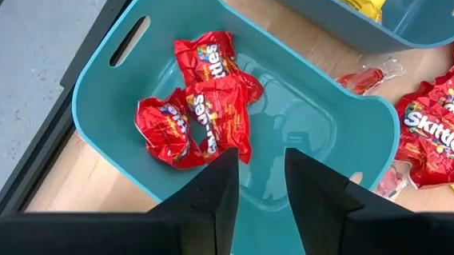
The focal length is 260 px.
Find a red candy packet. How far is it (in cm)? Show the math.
Pixel: (162, 122)
Opposite edges: (156, 98), (177, 169)
Apparent span = sqrt((177 - 156)^2 + (169 - 98)^2) = 74 px
Physical span ≈ 5.9 cm
Distance from the camera = focal length * physical span / apparent span = 260 * 5.9 / 74 = 20.7 cm
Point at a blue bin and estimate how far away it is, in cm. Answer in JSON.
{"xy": [309, 116], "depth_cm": 24.4}
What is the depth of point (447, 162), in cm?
21.6
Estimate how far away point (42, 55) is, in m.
1.141
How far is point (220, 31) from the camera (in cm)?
24.1
